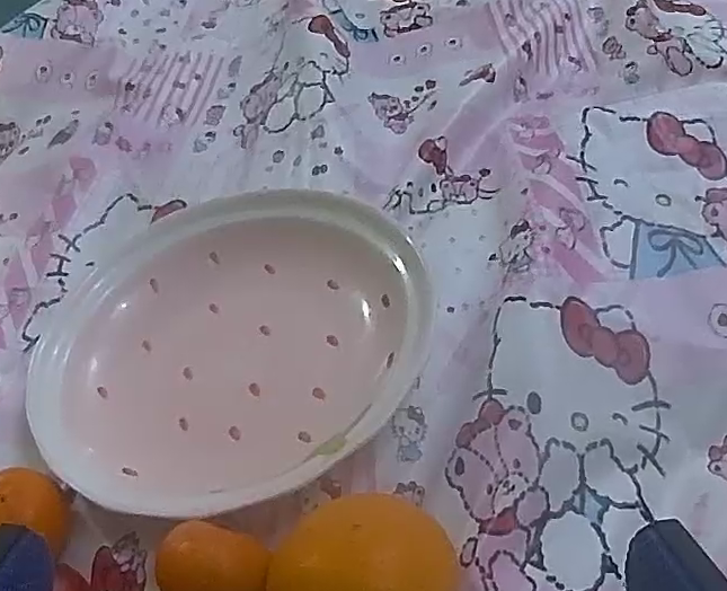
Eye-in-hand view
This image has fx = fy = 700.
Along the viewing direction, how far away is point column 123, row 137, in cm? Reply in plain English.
Along the camera's viewing axis, point column 123, row 137 is 48.2cm out.

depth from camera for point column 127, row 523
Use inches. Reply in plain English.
Seen from the camera, point column 127, row 523 lies at a depth of 10.6in.

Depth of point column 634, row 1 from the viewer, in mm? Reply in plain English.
In this image, the depth of point column 634, row 1 is roughly 465mm.

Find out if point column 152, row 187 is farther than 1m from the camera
No.

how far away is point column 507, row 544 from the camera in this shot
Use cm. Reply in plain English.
Looking through the camera, point column 507, row 544 is about 22.8cm away.

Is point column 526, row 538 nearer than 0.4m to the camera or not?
Yes.

